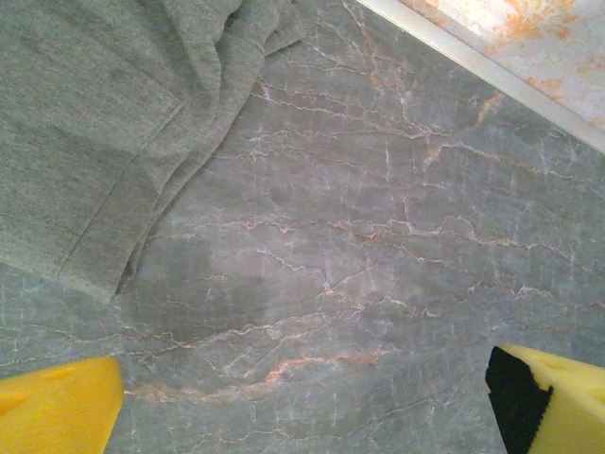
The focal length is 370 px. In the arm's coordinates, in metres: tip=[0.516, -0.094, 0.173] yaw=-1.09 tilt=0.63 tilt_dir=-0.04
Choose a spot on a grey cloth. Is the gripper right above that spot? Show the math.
Grey cloth: pixel (123, 92)
Where the gripper would land: (223, 303)
Offset right in the image ≈ -0.057 m
Offset up in the image ≈ 0.112 m
Image right, in the arm's axes = (cos(yaw), sin(yaw)) = (cos(-1.09), sin(-1.09)) = (0.462, -0.887)
Image up, in the arm's axes = (-sin(yaw), cos(yaw)) = (0.887, 0.462)
Move = offset right * image right + offset up * image up = -0.057 * (0.462, -0.887) + 0.112 * (0.887, 0.462) = (0.073, 0.102) m
New position = tip + move = (0.516, -0.094) + (0.073, 0.102) = (0.589, 0.008) m
Distance to move = sqrt(0.073^2 + 0.102^2) = 0.125 m
Lined up (within 0.02 m)? 0.125 >= 0.02, so no
